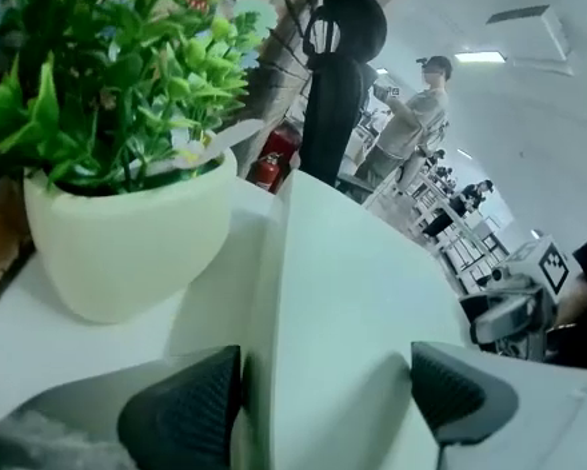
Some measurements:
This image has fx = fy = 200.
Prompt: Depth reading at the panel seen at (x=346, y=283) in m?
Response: Around 0.10 meters.

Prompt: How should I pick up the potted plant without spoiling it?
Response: Hold the pot, not the leaves, and keep it level.

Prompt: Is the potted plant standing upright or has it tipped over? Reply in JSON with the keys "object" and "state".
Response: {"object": "potted plant", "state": "upright"}

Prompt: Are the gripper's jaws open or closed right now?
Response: The gripper's jaws are open, with a gap between the two fingers.

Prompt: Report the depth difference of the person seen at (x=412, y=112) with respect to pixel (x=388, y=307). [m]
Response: That's about 1.11 meters.

